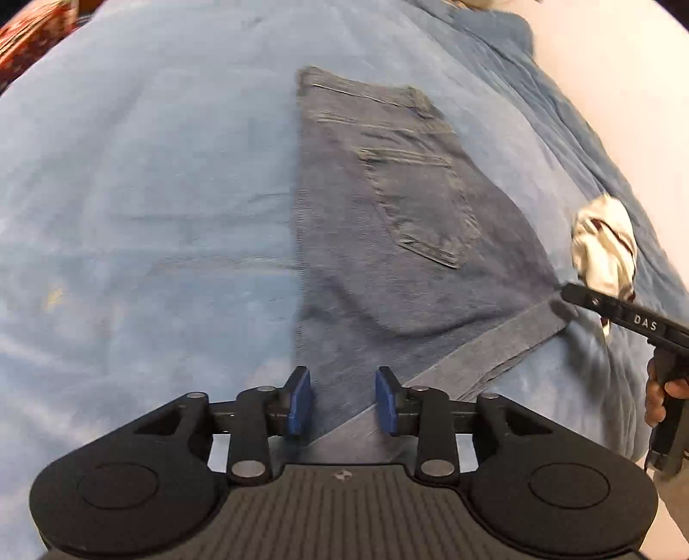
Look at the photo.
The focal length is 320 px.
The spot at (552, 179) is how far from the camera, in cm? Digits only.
39.3
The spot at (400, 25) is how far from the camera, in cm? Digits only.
46.1
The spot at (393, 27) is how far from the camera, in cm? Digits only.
43.7
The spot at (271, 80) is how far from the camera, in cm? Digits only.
29.2
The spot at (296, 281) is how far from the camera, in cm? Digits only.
19.4
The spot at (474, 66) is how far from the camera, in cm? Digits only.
67.3
